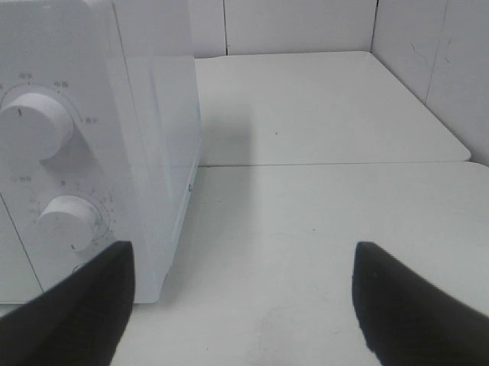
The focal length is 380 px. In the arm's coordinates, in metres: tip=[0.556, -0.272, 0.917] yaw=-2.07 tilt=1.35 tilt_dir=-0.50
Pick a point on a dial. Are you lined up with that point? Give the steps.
Dial: at (36, 123)
Going straight down, the gripper lands: below the image
Offset right in the image ≈ -0.117 m
Offset up in the image ≈ 0.116 m
Image right, in the arm's axes = (cos(yaw), sin(yaw)) = (cos(-2.07), sin(-2.07)) = (-0.479, -0.878)
Image up, in the arm's axes = (-sin(yaw), cos(yaw)) = (0.878, -0.479)
Move = offset right × image right + offset up × image up = -0.117 × (-0.479, -0.878) + 0.116 × (0.878, -0.479) = (0.158, 0.047) m
New position = tip + move = (0.556, -0.272) + (0.158, 0.047) = (0.714, -0.225) m
Distance to move = √(0.158² + 0.047²) = 0.165 m
Lined up (within 0.02 m)? 0.165 ≥ 0.02, so no
